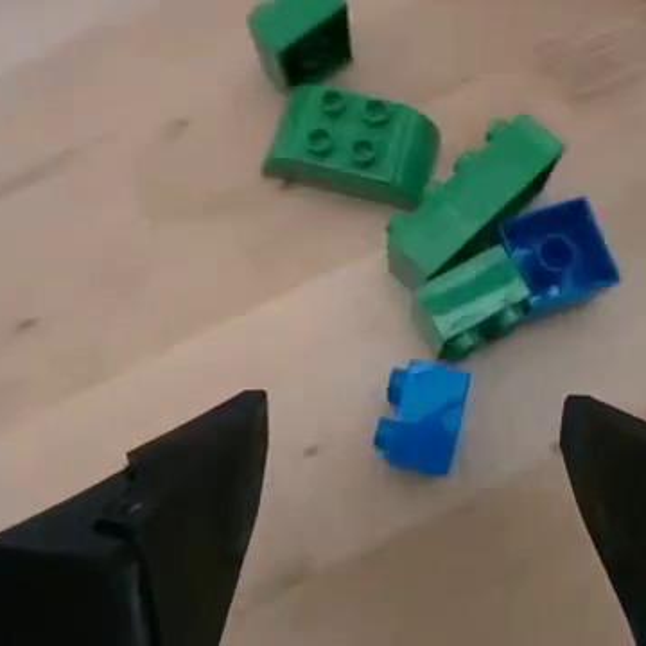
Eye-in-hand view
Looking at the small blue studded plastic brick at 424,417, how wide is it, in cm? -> 2
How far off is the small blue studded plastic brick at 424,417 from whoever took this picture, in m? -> 0.17
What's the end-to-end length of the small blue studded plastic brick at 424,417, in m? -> 0.03
